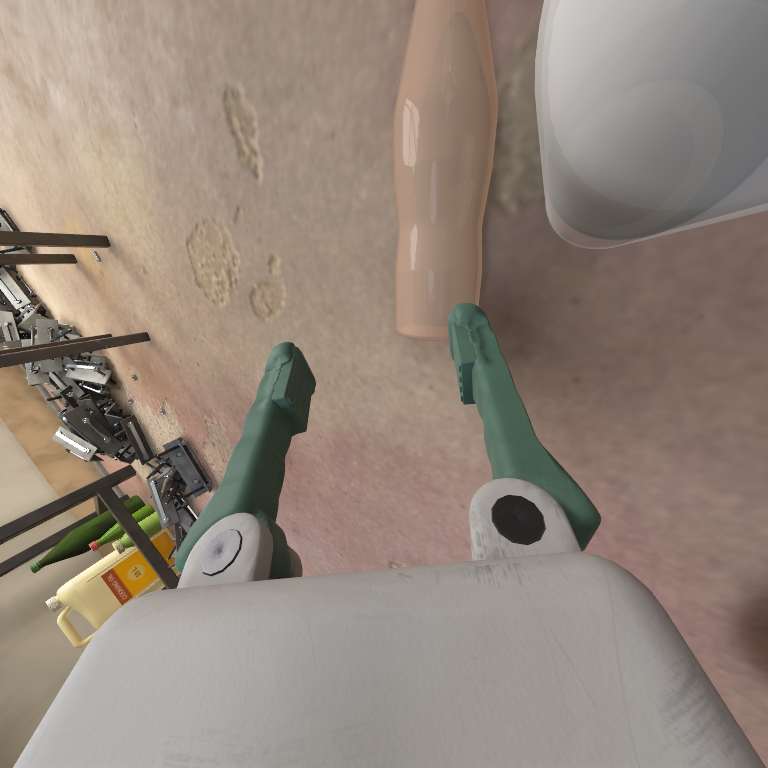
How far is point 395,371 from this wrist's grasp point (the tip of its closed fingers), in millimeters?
151

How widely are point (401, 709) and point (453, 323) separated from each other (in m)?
0.111

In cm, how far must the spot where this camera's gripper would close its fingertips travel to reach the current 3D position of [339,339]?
18.2

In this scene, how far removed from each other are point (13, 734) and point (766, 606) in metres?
1.965

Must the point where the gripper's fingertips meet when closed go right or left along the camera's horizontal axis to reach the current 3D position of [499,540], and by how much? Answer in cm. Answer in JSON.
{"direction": "right", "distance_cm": 2.5}

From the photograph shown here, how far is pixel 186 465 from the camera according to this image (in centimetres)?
66.2

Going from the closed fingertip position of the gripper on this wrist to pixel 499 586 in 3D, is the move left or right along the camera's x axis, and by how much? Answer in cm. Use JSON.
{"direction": "right", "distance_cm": 1.9}

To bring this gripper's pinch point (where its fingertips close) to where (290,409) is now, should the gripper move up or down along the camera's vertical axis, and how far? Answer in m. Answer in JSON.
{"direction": "down", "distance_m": 0.027}

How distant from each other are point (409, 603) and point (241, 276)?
40.2cm

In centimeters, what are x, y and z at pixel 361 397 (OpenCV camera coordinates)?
(-2.7, 1.6, 32.2)

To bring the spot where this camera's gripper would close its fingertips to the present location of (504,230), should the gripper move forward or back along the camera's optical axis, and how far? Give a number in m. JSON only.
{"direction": "forward", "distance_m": 0.061}

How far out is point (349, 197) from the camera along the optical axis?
24.3 cm

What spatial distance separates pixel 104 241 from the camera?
48.3 centimetres

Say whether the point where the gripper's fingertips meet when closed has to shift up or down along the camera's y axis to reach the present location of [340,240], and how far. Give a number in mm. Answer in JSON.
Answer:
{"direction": "up", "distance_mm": 123}

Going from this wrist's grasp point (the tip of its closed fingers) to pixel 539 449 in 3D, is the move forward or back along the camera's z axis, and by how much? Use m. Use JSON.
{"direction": "back", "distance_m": 0.070}

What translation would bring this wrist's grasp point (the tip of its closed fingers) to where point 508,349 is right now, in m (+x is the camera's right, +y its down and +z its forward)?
(0.106, -0.012, 0.088)

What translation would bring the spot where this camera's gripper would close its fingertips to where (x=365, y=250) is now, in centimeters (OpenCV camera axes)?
(-1.4, -10.9, 11.9)

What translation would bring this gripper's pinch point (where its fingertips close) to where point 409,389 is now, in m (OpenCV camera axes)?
(0.031, 0.022, 0.150)

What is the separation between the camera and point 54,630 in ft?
3.459

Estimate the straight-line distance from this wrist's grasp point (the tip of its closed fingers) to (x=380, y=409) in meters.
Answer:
0.186
